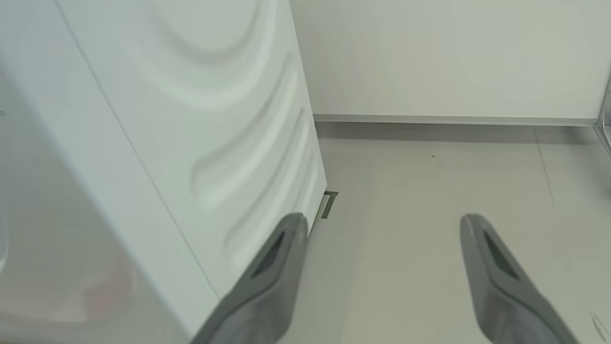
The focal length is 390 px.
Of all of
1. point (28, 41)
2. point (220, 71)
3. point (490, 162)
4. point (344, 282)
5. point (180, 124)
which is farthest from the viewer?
point (490, 162)

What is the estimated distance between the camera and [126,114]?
1.070 ft

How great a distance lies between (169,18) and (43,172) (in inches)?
6.68

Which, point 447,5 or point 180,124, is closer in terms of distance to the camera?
point 180,124

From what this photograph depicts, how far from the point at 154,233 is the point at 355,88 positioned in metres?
0.656

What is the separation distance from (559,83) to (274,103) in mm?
601

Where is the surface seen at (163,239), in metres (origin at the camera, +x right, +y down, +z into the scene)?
(-0.126, 0.060, 0.361)

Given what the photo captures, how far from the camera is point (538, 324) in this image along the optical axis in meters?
0.065

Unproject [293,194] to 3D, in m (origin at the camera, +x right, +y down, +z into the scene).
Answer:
(-0.024, 0.037, 0.672)

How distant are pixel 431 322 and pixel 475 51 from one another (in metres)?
0.548

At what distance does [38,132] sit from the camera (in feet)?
0.880

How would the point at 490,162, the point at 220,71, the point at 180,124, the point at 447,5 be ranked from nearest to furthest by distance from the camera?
the point at 180,124
the point at 220,71
the point at 447,5
the point at 490,162

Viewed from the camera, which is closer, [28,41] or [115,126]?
[28,41]

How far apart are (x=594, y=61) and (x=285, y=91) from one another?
617 millimetres

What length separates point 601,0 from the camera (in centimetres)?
67.4

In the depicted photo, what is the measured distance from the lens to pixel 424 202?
0.799m

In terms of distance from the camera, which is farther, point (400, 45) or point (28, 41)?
point (400, 45)

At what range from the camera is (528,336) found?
0.064m

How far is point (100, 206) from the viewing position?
0.993 ft

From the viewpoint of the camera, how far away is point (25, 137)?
274 millimetres

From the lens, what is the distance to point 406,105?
90.0 cm

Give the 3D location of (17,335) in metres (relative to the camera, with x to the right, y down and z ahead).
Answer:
(-0.349, 0.199, 0.495)

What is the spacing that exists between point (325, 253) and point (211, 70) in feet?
1.346
